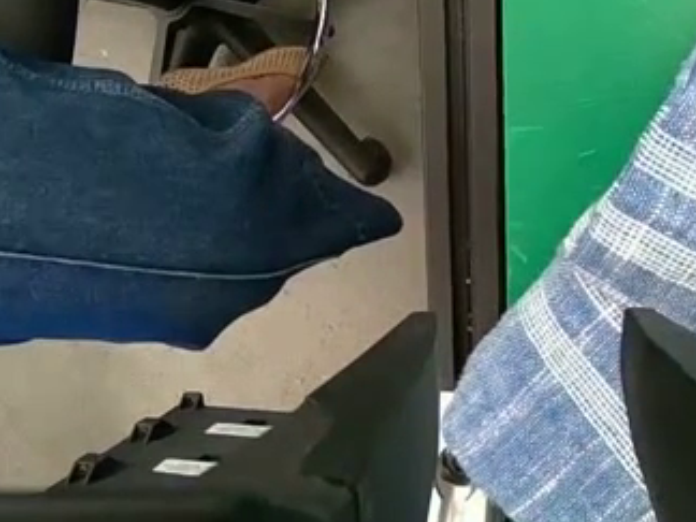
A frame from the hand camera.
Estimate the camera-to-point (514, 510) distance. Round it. 0.15 m
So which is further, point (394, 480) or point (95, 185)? point (95, 185)
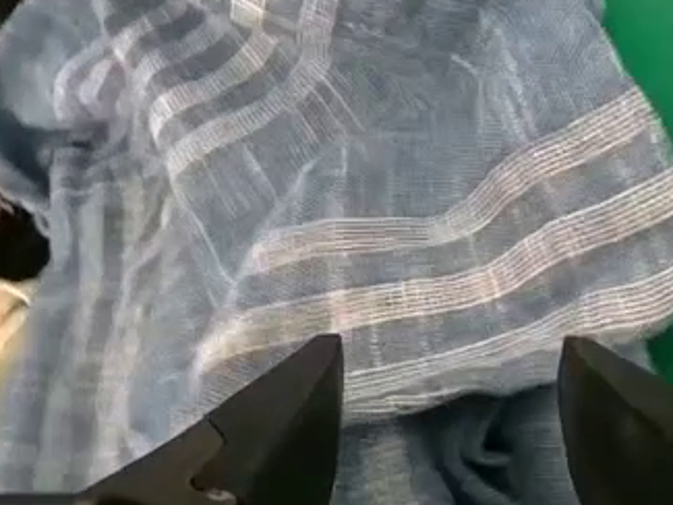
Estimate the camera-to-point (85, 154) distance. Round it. 0.30 m
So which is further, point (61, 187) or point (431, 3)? point (61, 187)
